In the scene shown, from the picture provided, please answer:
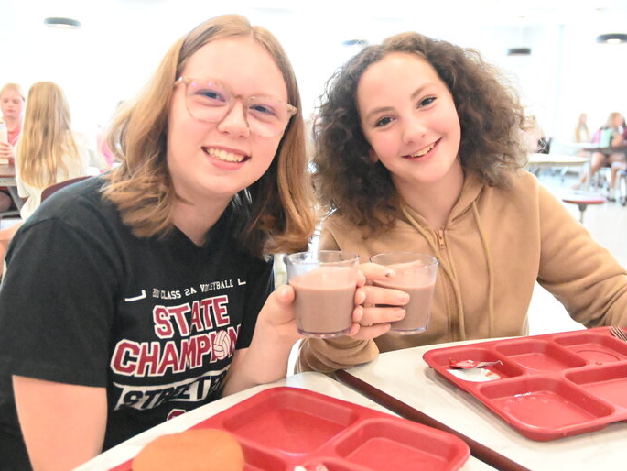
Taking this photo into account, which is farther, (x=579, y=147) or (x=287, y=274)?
(x=579, y=147)

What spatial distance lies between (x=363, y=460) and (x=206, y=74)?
0.88 m

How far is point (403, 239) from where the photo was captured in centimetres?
178

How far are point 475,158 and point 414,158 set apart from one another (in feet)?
0.90

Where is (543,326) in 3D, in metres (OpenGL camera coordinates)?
(1.64, -0.65, -4.01)

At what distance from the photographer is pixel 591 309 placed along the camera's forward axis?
69.9 inches

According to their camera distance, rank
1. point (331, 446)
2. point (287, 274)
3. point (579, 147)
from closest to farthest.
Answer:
point (331, 446) → point (287, 274) → point (579, 147)

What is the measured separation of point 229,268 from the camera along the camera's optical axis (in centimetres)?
142

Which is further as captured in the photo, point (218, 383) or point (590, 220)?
point (590, 220)

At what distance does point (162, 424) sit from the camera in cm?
104

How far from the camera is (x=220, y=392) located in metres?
1.49

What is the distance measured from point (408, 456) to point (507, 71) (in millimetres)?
1549

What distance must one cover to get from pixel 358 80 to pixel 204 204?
714mm

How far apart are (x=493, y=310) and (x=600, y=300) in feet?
1.06

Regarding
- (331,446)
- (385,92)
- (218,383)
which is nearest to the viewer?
(331,446)

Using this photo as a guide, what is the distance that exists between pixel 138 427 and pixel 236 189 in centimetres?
60

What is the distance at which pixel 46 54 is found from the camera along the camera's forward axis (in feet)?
37.9

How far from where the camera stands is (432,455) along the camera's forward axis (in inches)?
38.2

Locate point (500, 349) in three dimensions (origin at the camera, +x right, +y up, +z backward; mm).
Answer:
(470, -287, -1413)

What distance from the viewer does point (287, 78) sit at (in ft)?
4.60

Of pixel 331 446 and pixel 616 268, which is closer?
pixel 331 446

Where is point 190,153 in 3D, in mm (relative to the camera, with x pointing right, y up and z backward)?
(-278, 186, -1270)

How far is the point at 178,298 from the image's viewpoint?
1.28 meters
